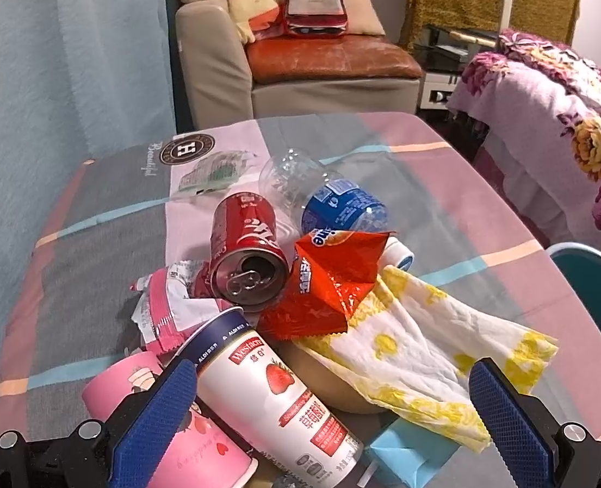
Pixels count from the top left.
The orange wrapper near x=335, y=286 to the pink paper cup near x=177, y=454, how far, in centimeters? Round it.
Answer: About 13 centimeters apart.
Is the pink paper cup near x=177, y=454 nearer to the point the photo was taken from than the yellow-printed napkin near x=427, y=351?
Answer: Yes
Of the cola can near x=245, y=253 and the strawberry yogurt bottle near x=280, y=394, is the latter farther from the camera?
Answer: No
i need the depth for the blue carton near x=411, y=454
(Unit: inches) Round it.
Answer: 5 inches, roughly.
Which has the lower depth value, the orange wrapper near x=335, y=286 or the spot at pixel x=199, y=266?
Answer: The nearer one is the orange wrapper near x=335, y=286.
